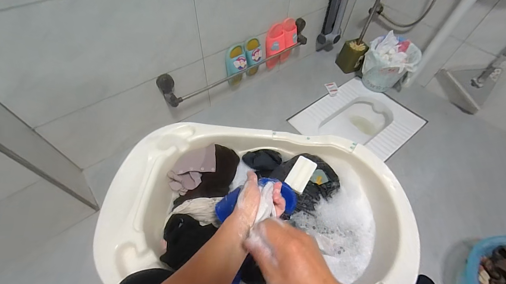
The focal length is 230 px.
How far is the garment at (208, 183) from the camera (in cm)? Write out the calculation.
Endpoints: (220, 145), (172, 210)
Physical span ≈ 26.7 cm
Span in pixels = √((220 − 172)² + (210 − 145)²) = 81 px
Distance from the camera = focal length × physical span ÷ span in pixels = 230 × 26.7 ÷ 81 = 75.8 cm
